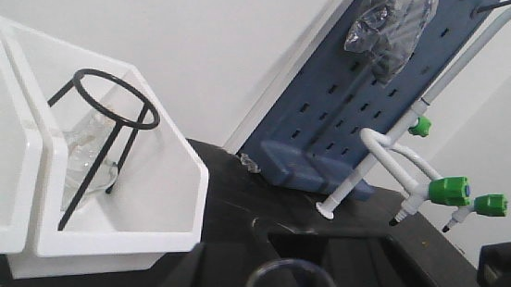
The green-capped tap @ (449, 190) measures 5.4 centimeters across.
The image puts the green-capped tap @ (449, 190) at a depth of 63.0 centimeters.
